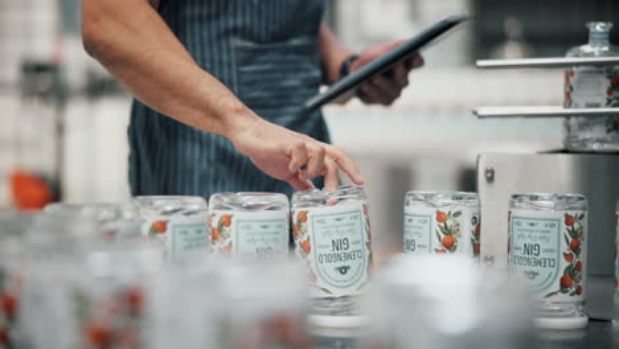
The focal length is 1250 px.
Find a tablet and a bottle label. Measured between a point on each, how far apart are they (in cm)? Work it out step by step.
Tablet: pixel (381, 64), depth ≈ 165.2 cm
Bottle label: pixel (335, 247), depth ≈ 135.0 cm
Difference in the image plane ≈ 23.5 cm
Depth difference = 165.2 - 135.0 = 30.2 cm
Distance = √(difference in the image plane² + depth difference²) = √(23.5² + 30.2²) = 38.3 cm
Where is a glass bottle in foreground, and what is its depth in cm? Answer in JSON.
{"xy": [550, 254], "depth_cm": 135.2}
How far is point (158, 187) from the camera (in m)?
1.800
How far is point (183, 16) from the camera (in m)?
1.737
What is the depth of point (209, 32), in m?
1.742
